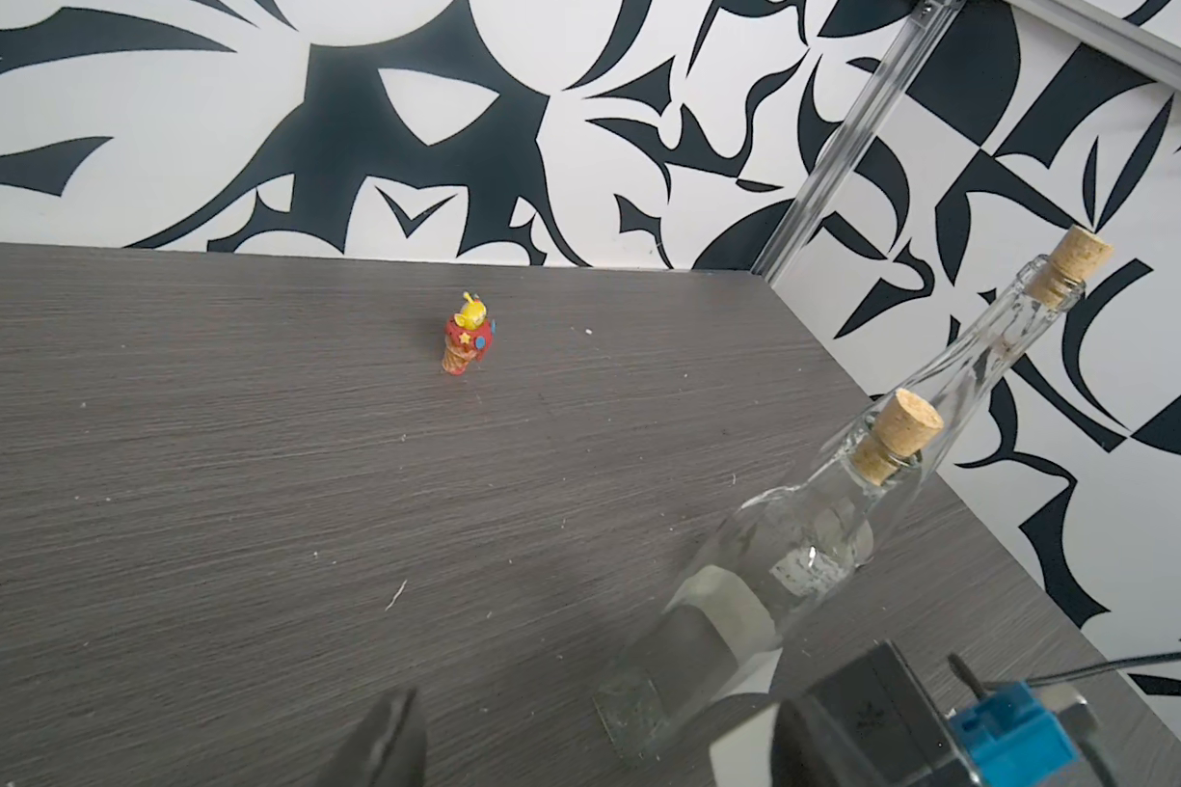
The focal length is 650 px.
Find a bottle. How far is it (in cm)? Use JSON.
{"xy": [806, 530], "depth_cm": 29.3}
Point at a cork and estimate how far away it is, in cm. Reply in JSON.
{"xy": [1082, 253], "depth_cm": 31.9}
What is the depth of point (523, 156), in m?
0.685
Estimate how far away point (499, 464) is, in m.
0.523
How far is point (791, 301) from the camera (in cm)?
102.6
